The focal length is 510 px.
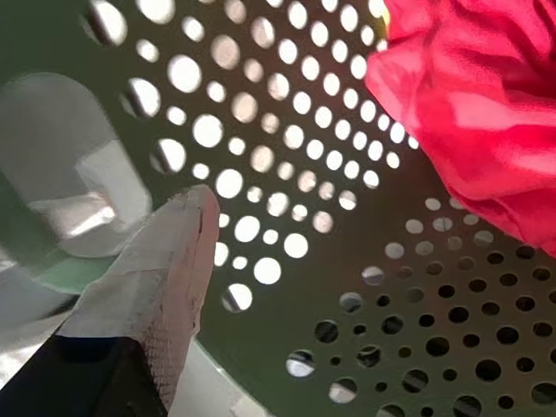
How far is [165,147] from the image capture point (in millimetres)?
319

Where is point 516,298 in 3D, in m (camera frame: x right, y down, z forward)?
(0.177, 0.067, 0.355)

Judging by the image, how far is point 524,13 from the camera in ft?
0.832

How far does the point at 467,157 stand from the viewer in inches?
12.05

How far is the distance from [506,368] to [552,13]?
0.730 ft

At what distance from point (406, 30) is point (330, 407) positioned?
0.254 meters

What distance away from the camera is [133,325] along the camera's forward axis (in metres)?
0.082

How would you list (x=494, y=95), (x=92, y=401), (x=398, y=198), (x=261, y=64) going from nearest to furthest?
(x=92, y=401), (x=494, y=95), (x=261, y=64), (x=398, y=198)

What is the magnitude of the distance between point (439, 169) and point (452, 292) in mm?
108

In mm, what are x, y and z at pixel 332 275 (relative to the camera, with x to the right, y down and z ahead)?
(44, 54, 408)

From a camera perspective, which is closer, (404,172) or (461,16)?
(461,16)

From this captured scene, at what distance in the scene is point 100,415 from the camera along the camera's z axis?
0.230 feet

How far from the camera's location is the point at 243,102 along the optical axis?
1.130 ft

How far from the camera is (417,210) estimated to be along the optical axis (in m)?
0.440

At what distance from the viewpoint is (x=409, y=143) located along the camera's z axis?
0.450 m

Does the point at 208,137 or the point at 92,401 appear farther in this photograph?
the point at 208,137

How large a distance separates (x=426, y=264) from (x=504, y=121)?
16.3 cm

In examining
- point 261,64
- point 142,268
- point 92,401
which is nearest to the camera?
point 92,401

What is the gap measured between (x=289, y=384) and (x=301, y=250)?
102mm

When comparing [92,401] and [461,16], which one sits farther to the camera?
[461,16]

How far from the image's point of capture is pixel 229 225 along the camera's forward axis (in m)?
0.363

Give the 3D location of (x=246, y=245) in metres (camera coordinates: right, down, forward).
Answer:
(-0.021, 0.027, 0.378)
